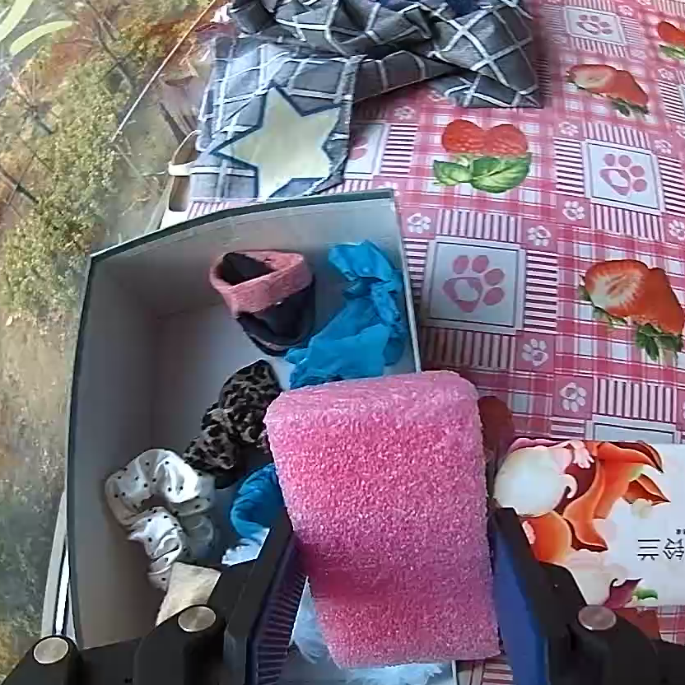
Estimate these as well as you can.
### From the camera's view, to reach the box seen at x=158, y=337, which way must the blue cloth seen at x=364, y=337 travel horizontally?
left

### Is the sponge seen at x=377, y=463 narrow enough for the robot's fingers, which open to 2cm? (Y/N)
N

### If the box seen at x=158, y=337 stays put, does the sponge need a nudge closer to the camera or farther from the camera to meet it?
farther

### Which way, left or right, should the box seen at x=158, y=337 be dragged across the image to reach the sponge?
right

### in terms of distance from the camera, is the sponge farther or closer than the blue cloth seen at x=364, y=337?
closer

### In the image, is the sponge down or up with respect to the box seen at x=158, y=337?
down

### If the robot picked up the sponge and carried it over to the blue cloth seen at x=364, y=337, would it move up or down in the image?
up

